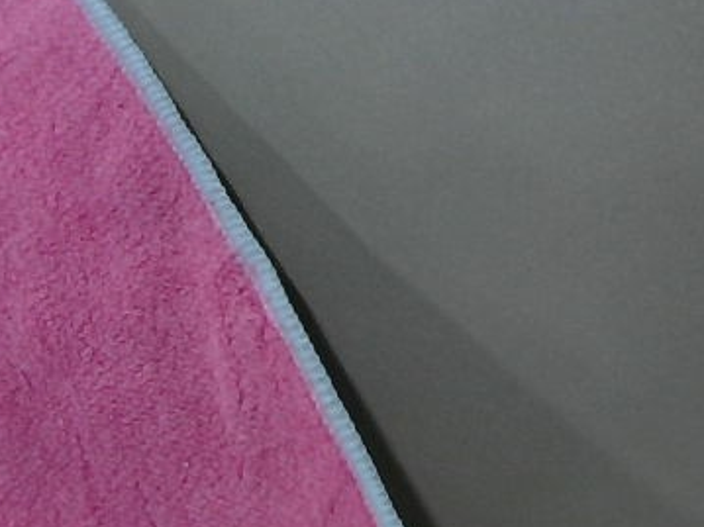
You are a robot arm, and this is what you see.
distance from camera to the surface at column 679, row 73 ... 18.5 cm
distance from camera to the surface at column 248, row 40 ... 22.3 cm
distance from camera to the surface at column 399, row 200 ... 20.7 cm
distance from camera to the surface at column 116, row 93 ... 23.1 cm
